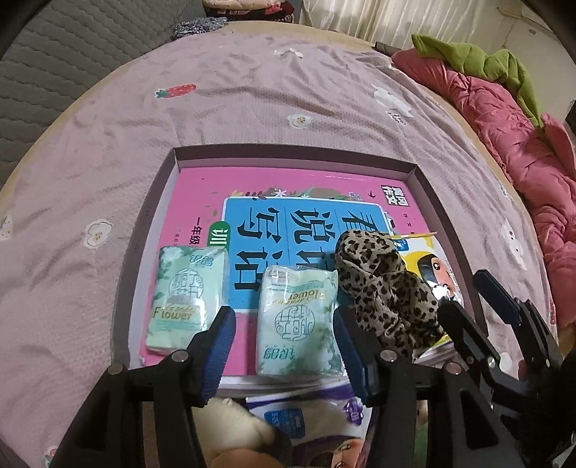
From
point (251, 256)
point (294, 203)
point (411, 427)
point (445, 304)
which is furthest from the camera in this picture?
point (294, 203)

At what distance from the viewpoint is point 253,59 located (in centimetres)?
42.9

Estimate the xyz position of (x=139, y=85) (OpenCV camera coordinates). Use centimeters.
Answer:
(-31.4, -32.6, 33.8)

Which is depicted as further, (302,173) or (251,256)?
(302,173)

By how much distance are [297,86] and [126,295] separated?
0.422 meters

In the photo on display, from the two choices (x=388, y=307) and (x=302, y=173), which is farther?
(x=302, y=173)

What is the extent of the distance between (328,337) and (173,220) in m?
0.171

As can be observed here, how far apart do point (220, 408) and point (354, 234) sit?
15.3cm

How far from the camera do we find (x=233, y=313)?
0.113 meters

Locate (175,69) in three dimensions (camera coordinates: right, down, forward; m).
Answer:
(-0.253, -0.383, 0.381)

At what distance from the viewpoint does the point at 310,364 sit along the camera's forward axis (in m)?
0.121

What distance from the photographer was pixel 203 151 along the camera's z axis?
23.3 centimetres

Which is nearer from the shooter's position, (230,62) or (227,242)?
(227,242)

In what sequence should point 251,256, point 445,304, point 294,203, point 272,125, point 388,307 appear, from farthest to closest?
point 272,125
point 294,203
point 251,256
point 388,307
point 445,304

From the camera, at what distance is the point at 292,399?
4.12 inches

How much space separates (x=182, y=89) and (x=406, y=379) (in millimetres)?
481

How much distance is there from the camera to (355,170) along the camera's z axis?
0.886ft

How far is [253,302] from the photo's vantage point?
16.8cm

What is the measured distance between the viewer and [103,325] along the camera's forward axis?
137mm

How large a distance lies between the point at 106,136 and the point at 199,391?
1.245ft

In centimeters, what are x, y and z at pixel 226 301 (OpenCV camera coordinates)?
(-4.4, 4.8, 15.6)

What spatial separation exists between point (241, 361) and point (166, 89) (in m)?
0.461

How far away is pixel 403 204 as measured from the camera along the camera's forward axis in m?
0.255
